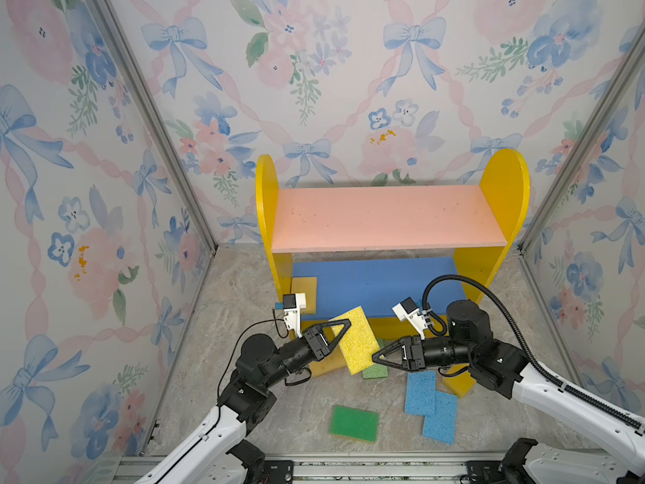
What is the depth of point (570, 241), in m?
1.023
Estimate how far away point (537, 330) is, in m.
1.013
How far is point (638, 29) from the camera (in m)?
0.750
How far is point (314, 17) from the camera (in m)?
0.744
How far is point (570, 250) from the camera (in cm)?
102.3
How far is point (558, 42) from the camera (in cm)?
77.5
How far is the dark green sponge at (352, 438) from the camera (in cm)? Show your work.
Endpoints: (329, 432), (374, 443)
Real size ~ 11.3 cm
Size in pixels = sqrt((374 - 329)**2 + (443 - 432)**2) = 46 px
Focal length ~ 330 px
Distance from the camera = focal length * real size / size in pixels = 330 * 11.3 / 46 = 81.1 cm
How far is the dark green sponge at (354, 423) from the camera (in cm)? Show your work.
Endpoints: (331, 418), (378, 428)
Real size ~ 11.8 cm
Size in pixels = sqrt((378 - 331)**2 + (428 - 418)**2) = 48 px
Distance from the camera = focal length * real size / size in pixels = 330 * 11.8 / 48 = 81.1 cm
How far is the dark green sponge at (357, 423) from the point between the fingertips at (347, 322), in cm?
30.4
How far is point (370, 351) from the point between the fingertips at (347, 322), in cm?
7.6
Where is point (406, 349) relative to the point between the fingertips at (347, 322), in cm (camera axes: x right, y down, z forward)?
11.1, 4.2, -6.9
